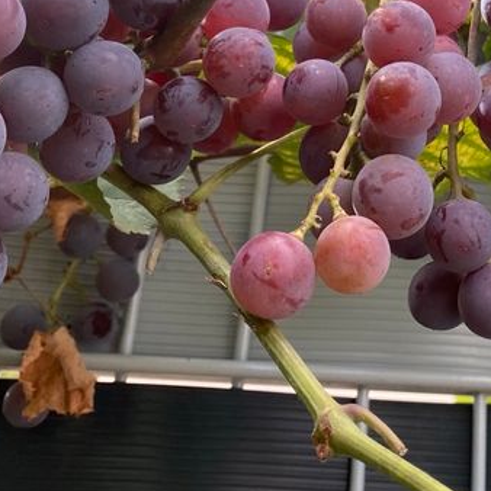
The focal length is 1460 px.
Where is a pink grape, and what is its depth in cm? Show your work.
Position in the image: (272, 275)
Edges: (249, 313), (298, 238)
Size in the image = √((298 − 249)² + (313 − 238)²) = 90 px
Physical size ≈ 1.9 cm
Depth = focal length × physical size ÷ size in the image = 1460 × 1.9 ÷ 90 = 30.8 cm
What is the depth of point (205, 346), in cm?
49.6
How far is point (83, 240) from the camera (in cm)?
48.1
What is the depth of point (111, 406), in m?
0.469
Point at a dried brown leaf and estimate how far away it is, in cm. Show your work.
Position in the image: (55, 376)
Edges: (41, 331), (70, 416)
Size in the image = √((70 − 41)² + (416 − 331)²) = 90 px
Physical size ≈ 2.7 cm
Depth = focal length × physical size ÷ size in the image = 1460 × 2.7 ÷ 90 = 43.8 cm
